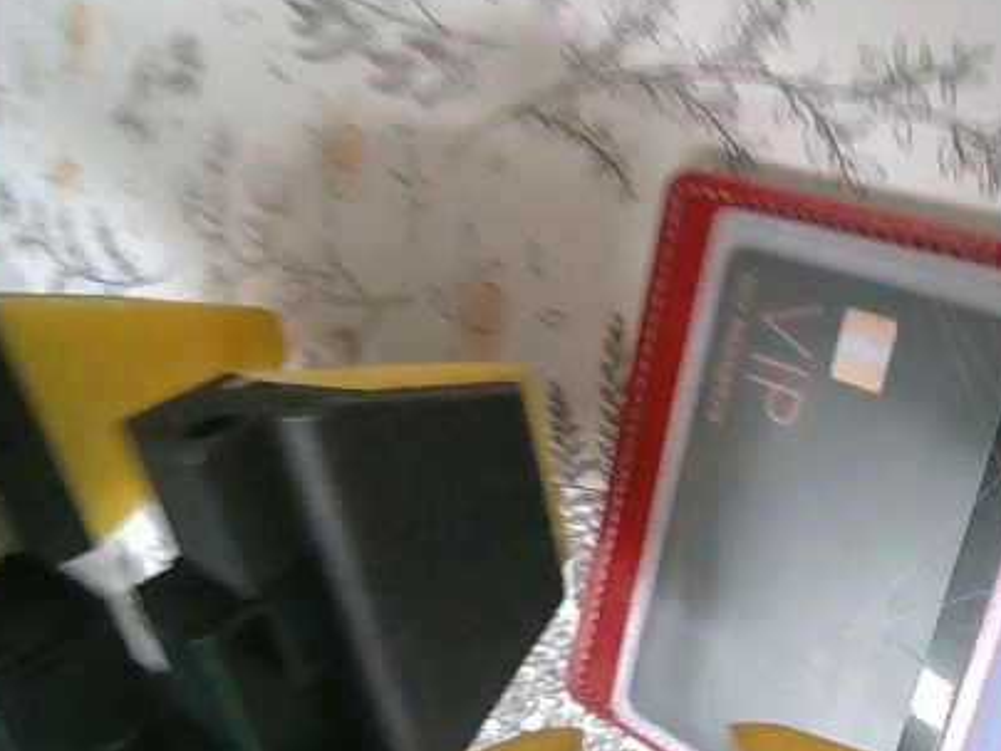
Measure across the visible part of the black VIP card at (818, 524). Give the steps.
Physical size ≈ 5.4 cm
Edges: (676, 486), (994, 573)
Size in pixels = √((994 − 676)² + (573 − 486)²) = 330 px
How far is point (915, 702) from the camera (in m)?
0.145
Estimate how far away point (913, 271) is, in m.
0.138
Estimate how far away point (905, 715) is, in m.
0.146
